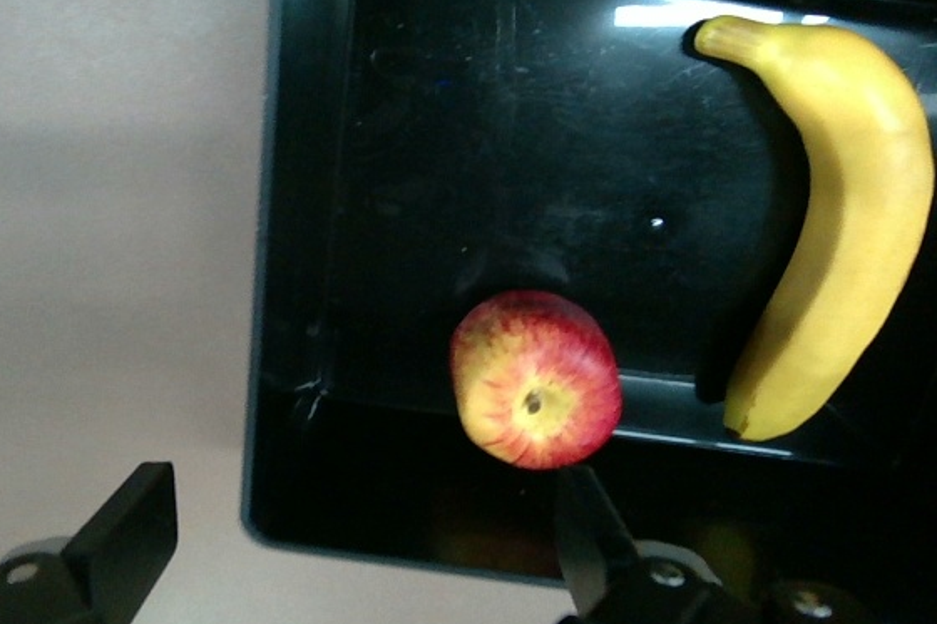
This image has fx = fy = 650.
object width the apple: 66 millimeters
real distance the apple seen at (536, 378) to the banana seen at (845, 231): 140 millimeters
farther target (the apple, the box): The apple
